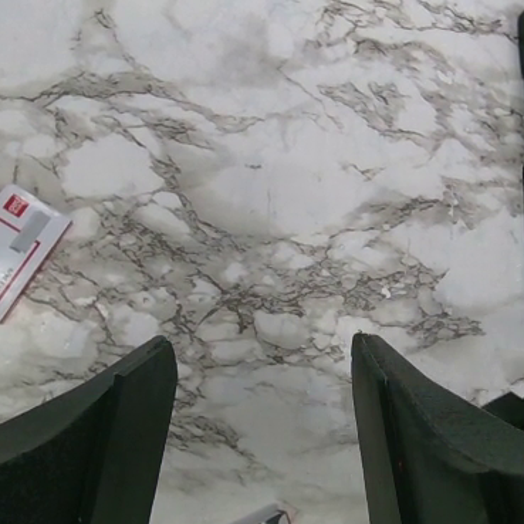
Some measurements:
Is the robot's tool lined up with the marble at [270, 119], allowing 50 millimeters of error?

No

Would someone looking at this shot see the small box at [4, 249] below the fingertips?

No.

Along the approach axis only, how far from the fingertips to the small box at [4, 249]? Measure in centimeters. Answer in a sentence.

Only counting the approach direction, the small box at [4, 249] is forward of the fingertip plane by 12.4 centimeters.

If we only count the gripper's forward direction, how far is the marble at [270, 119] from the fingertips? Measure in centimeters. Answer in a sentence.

Moving straight along its axis, the tool tip reaches the level of the marble at [270, 119] after 24.2 centimeters.

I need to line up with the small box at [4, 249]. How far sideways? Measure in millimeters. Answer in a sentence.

The lateral offset of the small box at [4, 249] from the gripper fingertips is 146 millimeters left.

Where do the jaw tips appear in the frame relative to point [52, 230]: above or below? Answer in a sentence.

In the frame, the jaw tips are below point [52, 230].

